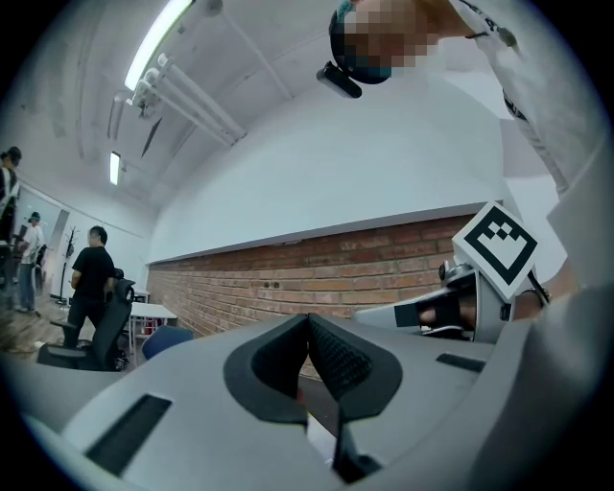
The range from the camera to point [285, 122] is 1117 mm.
Measured from the camera, the closer of point [177, 308] and point [325, 206] is point [325, 206].
The camera is separated from point [429, 171] by 463 mm.
